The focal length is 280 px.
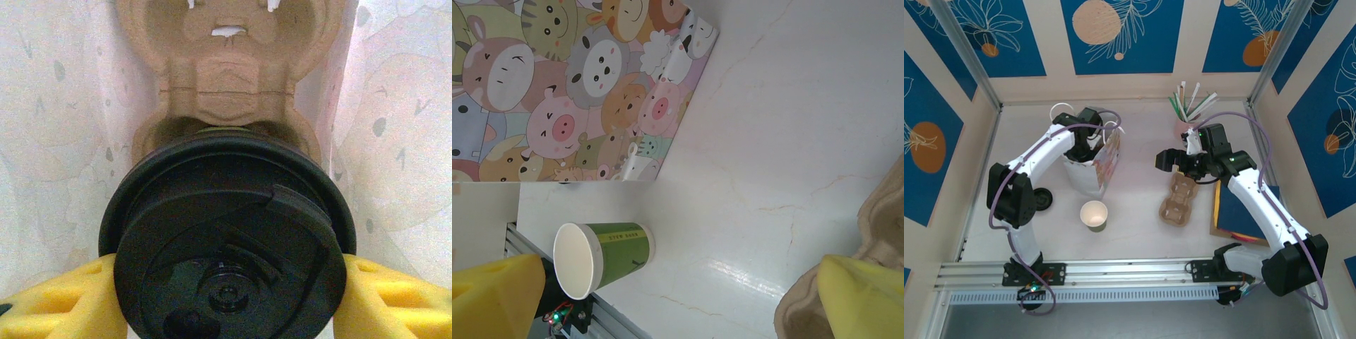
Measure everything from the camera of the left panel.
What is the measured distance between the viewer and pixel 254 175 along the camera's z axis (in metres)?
0.077

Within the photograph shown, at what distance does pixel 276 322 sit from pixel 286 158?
5.0 cm

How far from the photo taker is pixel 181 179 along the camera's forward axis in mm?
77

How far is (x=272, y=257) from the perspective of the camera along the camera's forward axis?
7.5 cm

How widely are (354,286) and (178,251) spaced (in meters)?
0.047

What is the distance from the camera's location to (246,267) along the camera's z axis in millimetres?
76

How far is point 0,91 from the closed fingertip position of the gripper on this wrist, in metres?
0.108

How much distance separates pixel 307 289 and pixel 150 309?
0.045 metres

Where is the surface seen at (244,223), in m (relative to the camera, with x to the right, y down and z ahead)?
(0.005, 0.014, 0.072)

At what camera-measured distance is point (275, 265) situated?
7.6 centimetres

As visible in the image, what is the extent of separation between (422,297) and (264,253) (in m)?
0.038

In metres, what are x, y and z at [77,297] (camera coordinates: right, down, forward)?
(-0.037, 0.032, 0.068)

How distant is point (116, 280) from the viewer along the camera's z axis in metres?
0.078

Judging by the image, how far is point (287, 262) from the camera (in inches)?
2.99

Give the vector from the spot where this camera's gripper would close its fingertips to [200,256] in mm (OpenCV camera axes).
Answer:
(-9, -11, -18)

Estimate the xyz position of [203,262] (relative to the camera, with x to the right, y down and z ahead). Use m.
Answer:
(-0.006, 0.026, 0.076)

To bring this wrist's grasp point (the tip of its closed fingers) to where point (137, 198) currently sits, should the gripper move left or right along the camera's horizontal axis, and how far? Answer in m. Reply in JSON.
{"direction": "left", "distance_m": 0.029}

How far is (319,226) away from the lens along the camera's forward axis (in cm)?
7.3

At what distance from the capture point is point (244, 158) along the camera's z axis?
0.084 m

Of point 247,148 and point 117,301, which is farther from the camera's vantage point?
point 247,148

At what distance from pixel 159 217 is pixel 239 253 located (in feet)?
0.077

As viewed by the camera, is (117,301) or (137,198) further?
(137,198)

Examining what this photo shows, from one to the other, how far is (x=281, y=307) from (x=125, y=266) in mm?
47
